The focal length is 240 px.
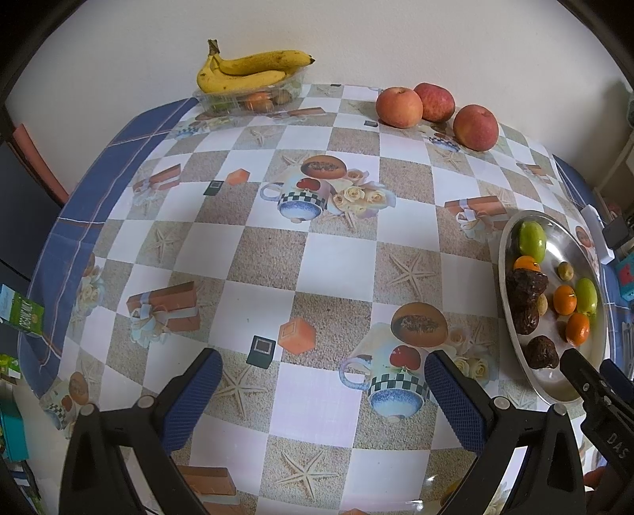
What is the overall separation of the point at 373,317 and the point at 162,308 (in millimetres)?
198

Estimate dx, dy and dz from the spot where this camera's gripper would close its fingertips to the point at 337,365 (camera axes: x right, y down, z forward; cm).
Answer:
(1.3, 3.2, 5.0)

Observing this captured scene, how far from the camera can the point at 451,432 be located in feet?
0.500

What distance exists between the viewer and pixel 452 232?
229 millimetres

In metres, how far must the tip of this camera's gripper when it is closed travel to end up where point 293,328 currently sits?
0.067

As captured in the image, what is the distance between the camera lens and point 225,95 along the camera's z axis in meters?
0.293

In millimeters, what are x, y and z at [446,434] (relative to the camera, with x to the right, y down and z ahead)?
(104, 130, 152)

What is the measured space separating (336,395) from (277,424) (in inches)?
2.06

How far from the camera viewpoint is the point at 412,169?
25.9cm

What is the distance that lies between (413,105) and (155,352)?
0.433 m

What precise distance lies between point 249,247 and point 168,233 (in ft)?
0.355

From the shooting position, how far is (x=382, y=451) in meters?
0.151

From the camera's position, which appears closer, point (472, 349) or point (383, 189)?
point (472, 349)

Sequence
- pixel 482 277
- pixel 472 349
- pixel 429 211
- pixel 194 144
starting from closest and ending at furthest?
1. pixel 472 349
2. pixel 482 277
3. pixel 429 211
4. pixel 194 144

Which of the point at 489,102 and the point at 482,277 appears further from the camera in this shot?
the point at 489,102

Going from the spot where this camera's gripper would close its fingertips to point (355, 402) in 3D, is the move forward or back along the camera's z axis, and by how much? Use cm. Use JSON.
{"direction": "forward", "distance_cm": 3.8}

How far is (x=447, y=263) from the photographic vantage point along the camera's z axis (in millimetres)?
215

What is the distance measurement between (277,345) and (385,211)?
16.8 cm

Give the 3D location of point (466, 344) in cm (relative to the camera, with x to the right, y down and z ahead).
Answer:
(12.9, 5.8, 18.3)

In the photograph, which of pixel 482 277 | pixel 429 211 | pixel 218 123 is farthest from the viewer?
pixel 218 123

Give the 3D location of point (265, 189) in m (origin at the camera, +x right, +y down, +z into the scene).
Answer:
(-0.062, -0.099, 0.253)

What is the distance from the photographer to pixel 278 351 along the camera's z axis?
186mm

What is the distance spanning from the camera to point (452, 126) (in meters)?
0.290

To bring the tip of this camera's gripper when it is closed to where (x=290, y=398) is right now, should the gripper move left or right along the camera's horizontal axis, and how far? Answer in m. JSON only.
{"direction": "left", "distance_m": 0.024}

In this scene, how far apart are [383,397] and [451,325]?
8.7cm

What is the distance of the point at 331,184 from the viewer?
25.4 cm

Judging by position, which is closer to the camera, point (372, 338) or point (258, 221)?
point (372, 338)
